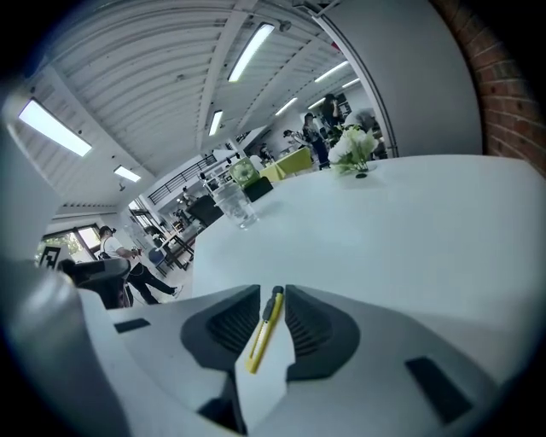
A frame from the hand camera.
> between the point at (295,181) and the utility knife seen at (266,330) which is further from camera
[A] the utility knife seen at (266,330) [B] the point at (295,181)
B
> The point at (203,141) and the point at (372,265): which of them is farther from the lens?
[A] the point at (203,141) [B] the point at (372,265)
A
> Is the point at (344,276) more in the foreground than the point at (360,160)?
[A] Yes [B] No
A
